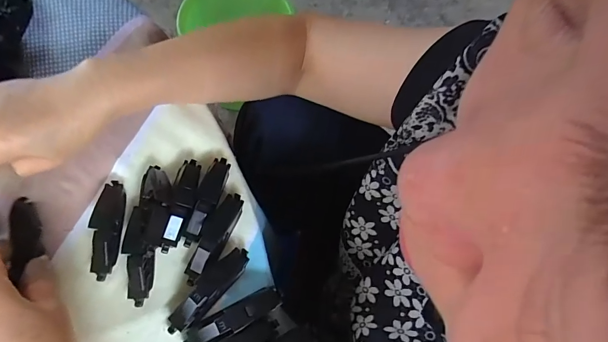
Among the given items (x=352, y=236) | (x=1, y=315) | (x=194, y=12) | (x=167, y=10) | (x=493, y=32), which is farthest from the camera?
(x=167, y=10)

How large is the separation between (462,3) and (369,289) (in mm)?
1532

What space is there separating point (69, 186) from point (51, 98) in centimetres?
8.0

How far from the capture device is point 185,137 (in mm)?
338

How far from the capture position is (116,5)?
392 mm

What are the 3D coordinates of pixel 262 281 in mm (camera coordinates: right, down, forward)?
(-34, 91, 297)

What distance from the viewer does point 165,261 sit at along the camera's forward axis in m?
0.291

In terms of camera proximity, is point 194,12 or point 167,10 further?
point 167,10

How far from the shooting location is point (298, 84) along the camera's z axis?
37.0 centimetres

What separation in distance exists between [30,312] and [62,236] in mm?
95

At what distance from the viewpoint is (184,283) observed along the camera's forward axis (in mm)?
286

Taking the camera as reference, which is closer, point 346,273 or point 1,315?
point 1,315

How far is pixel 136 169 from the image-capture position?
32.0cm

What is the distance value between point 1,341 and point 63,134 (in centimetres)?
14.6

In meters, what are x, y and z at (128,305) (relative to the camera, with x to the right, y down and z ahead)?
(-0.136, 0.105, 0.274)

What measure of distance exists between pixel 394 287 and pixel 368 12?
1.430 meters

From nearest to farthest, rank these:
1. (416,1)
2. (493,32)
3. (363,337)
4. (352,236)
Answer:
(493,32) → (363,337) → (352,236) → (416,1)

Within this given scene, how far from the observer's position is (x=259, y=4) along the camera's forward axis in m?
1.132

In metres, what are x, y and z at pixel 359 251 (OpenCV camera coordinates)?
(0.055, 0.082, 0.379)

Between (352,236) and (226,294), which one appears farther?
(352,236)

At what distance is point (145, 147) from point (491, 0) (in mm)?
1621

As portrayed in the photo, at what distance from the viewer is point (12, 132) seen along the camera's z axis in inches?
9.76

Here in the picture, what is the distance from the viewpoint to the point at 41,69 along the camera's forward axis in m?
0.356
